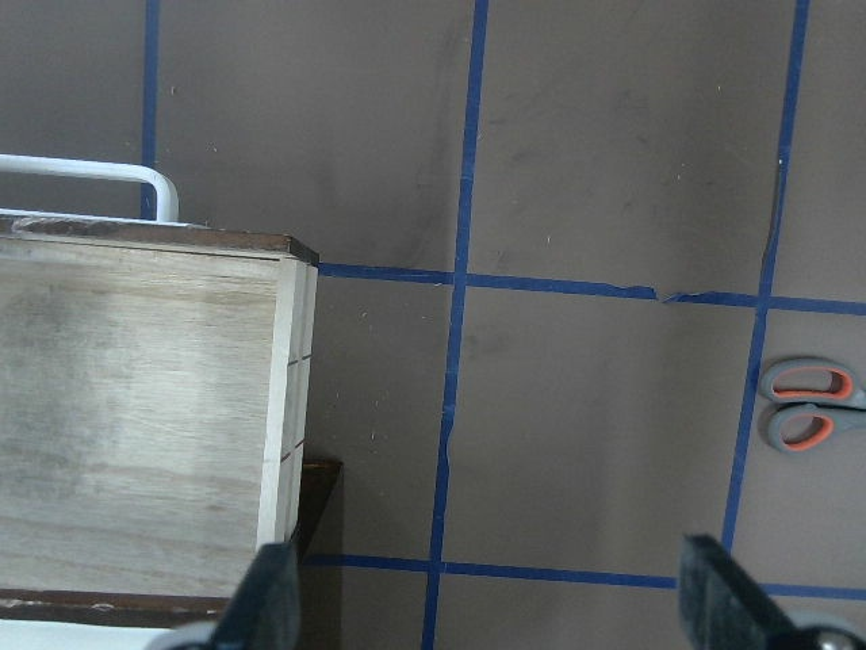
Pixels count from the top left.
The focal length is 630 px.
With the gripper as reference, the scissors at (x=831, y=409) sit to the right.
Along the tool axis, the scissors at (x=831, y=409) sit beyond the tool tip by 13.1 inches.
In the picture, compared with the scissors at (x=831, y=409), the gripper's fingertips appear lower.
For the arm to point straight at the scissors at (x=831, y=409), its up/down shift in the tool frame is 1.7 inches down.
